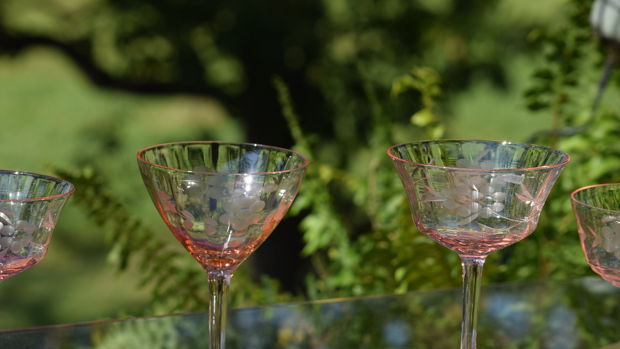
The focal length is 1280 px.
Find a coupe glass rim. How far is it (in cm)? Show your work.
Pixel: (480, 140)
Opposite edges: (386, 151), (569, 158)
Apparent span = √((569 - 386)² + (158 - 151)²) = 183 px
True span ≈ 9.2 cm
Depth = focal length · true span / apparent span = 1280 · 9.2 / 183 = 64.3 cm
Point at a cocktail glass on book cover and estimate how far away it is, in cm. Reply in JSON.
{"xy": [474, 229], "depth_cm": 63.7}
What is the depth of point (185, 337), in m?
0.798
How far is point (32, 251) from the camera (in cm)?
61.2
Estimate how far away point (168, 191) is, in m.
0.639
